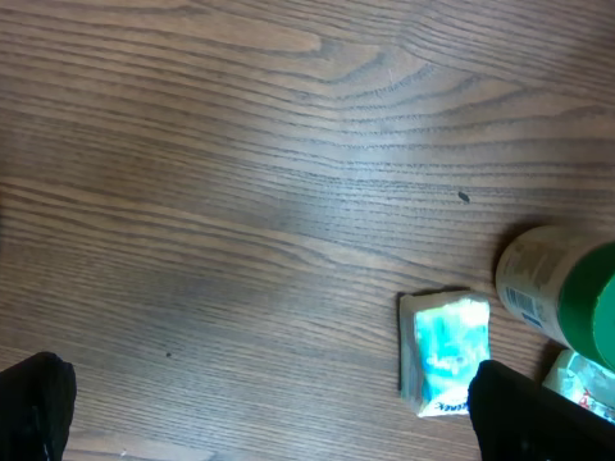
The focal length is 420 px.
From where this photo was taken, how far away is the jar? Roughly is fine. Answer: 201 mm.
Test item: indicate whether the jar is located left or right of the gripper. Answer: Right.
